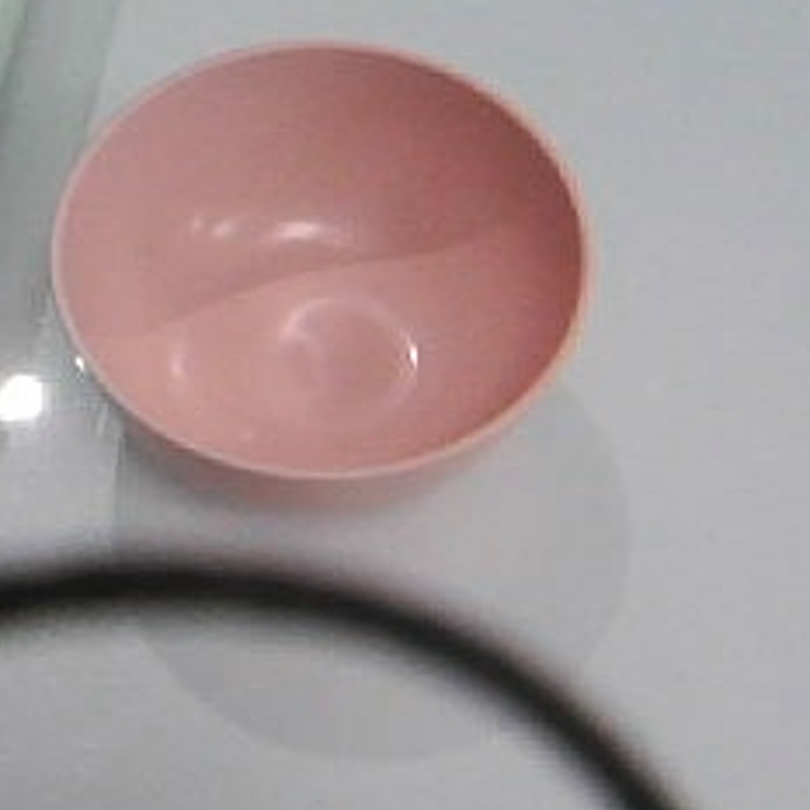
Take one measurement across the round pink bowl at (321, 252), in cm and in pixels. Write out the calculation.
Real span ≈ 13.3 cm
Opposite edges: (53, 260), (585, 260)
Span in pixels = 585 - 53 = 532 px
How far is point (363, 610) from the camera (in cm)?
44.2
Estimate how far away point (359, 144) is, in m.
0.474
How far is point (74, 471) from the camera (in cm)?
46.2
